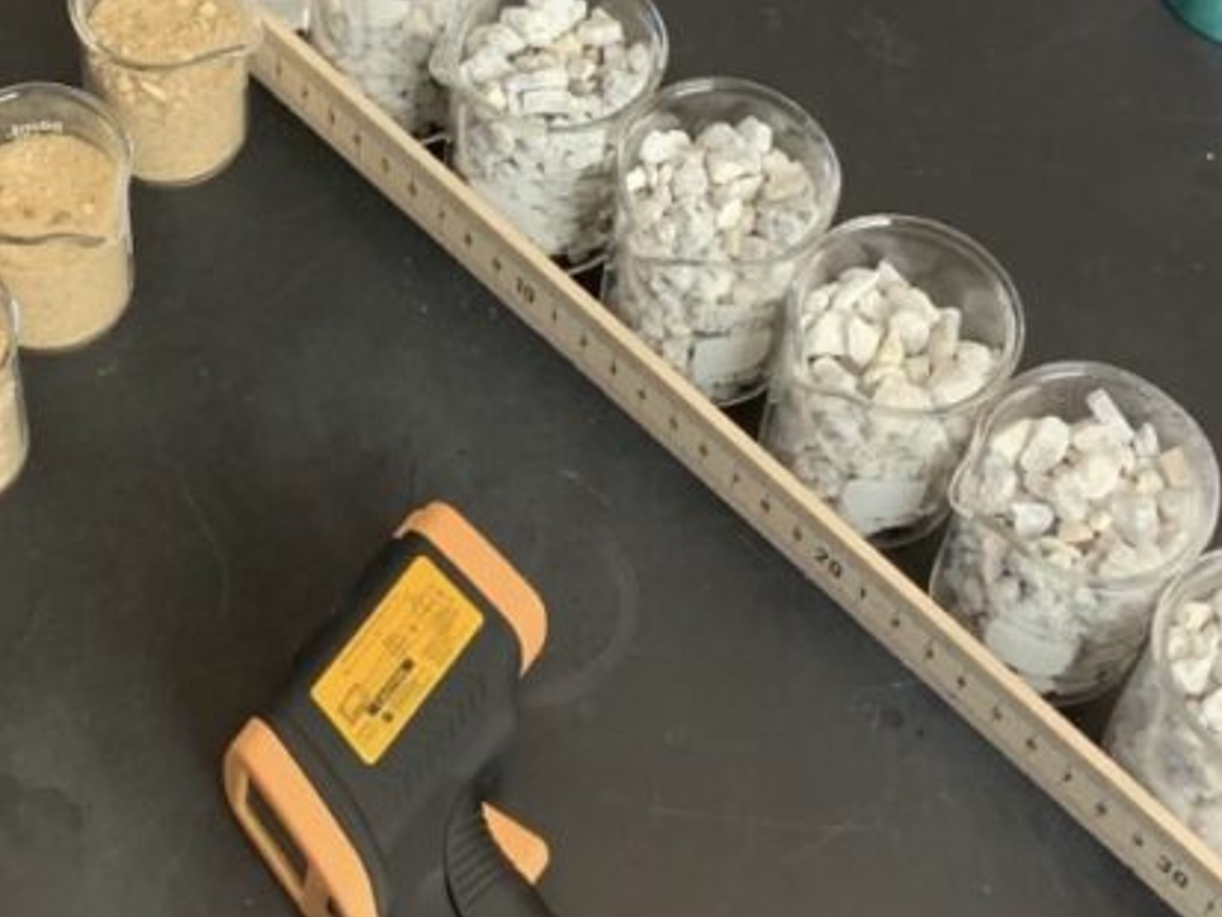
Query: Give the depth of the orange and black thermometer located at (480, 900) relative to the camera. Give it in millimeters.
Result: Seen from the camera, the orange and black thermometer located at (480, 900) lies at a depth of 824 millimeters.
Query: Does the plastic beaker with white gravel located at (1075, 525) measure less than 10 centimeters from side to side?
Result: Yes
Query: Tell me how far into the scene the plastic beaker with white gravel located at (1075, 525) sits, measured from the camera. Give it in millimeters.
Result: The camera is separated from the plastic beaker with white gravel located at (1075, 525) by 860 millimeters.
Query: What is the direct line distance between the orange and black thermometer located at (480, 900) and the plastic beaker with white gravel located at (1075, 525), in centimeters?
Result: The segment joining the orange and black thermometer located at (480, 900) and the plastic beaker with white gravel located at (1075, 525) has a length of 14.5 centimeters.
